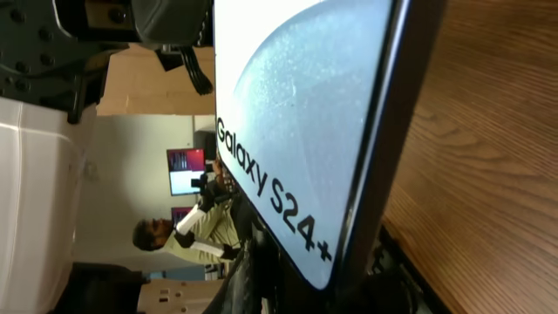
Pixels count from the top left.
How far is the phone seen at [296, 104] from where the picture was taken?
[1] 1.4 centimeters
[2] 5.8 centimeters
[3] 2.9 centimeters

2

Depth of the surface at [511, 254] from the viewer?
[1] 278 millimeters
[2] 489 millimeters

1

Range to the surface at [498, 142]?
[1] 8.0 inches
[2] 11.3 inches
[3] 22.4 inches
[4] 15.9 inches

2

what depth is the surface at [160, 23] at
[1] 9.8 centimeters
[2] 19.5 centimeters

1

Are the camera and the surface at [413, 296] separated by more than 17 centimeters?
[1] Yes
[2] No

1

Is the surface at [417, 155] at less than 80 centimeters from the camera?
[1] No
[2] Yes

2

